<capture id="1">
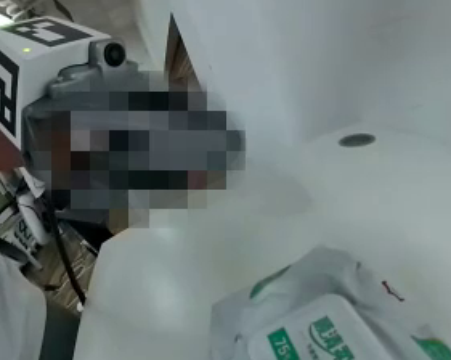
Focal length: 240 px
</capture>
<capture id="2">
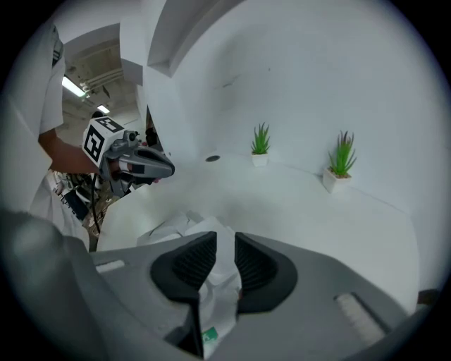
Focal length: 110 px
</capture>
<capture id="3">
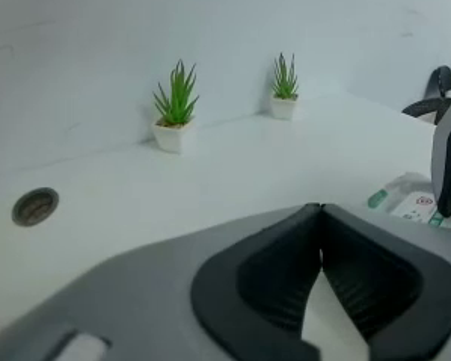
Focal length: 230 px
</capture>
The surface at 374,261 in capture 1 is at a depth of 17.8 centimeters.
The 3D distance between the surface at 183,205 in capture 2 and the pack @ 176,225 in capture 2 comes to 11.0 centimeters.
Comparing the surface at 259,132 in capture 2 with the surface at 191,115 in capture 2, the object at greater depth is the surface at 191,115 in capture 2.
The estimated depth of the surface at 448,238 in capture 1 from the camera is 16.2 centimeters.
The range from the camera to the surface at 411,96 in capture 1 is 36.4 centimeters.
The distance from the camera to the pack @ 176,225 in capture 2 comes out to 15.3 centimeters.
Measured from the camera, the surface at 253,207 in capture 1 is 34.5 centimeters away.
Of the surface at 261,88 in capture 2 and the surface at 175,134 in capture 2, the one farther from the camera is the surface at 175,134 in capture 2.
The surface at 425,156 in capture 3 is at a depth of 30.5 centimeters.
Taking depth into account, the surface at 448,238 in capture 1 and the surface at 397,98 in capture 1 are 33.4 centimeters apart.
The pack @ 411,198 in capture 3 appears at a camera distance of 20.4 centimeters.
